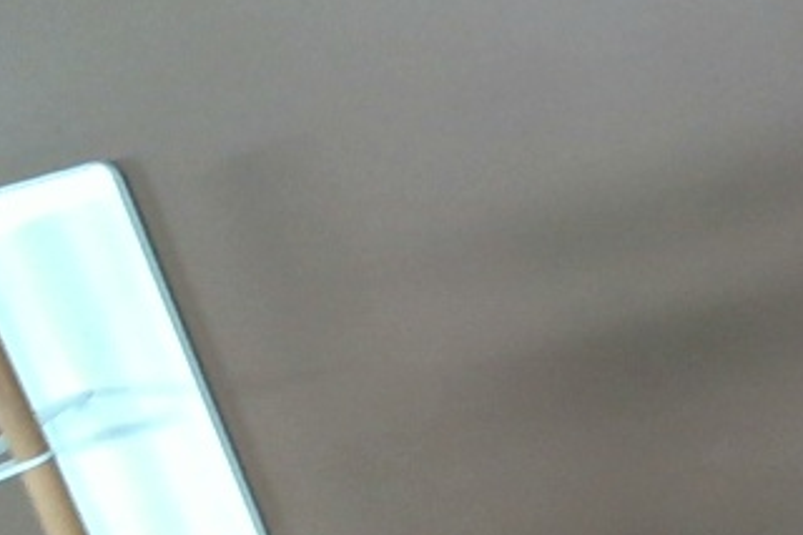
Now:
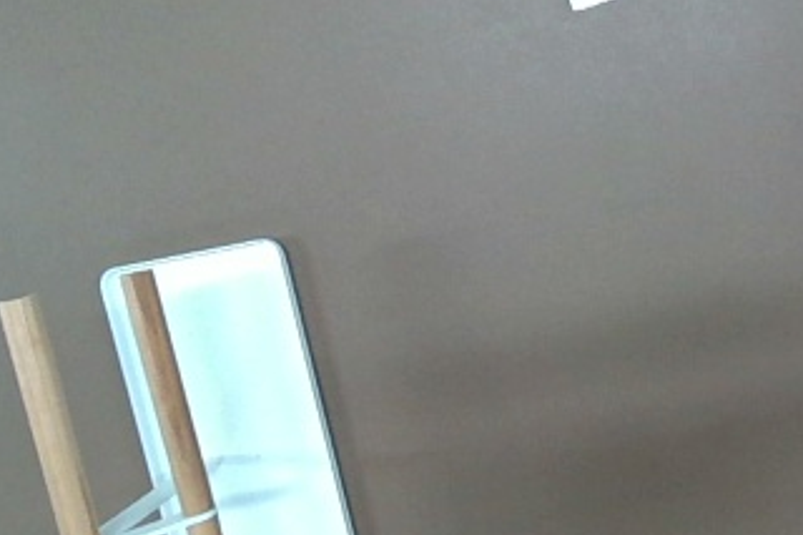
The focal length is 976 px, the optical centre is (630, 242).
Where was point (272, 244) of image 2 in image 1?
[105, 168]
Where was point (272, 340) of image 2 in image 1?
[121, 268]
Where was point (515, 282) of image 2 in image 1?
[366, 191]
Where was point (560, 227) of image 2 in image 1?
[406, 128]
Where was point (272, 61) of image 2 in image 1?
out of view
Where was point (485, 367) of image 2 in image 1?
[346, 283]
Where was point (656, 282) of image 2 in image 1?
[514, 181]
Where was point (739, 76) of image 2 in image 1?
out of view
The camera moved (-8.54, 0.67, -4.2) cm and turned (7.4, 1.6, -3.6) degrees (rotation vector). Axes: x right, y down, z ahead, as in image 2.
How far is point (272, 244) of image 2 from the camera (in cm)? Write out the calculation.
Same point in image 1: (105, 168)
Lens distortion: small
Corrected for the turn = (105, 168) rotated by (-7.4, -1.6, 3.6) degrees = (73, 260)
Disparity in x = 73 − 272 = -199 px
Pixels from centre = 73 − 630 = -557 px
Depth = (focal length × move right − pixels from centre × move ahead) ÷ disparity = (976 × (-8.54) − (-557) × (-4.2)) ÷ (-199) = (-8335.04 − 2339.4) ÷ (-199) = -10674.44 ÷ (-199) = 53.6 cm
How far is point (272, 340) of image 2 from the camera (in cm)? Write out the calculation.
Same point in image 1: (121, 268)
Lens distortion: small
Corrected for the turn = (121, 268) rotated by (-7.4, -1.6, 3.6) degrees = (76, 363)
Disparity in x = 76 − 272 = -196 px
Pixels from centre = 76 − 630 = -554 px
Depth = (focal length × move right − pixels from centre × move ahead) ÷ disparity = (976 × (-8.54) − (-554) × (-4.2)) ÷ (-196) = (-8335.04 − 2326.8) ÷ (-196) = -10661.84 ÷ (-196) = 54.4 cm
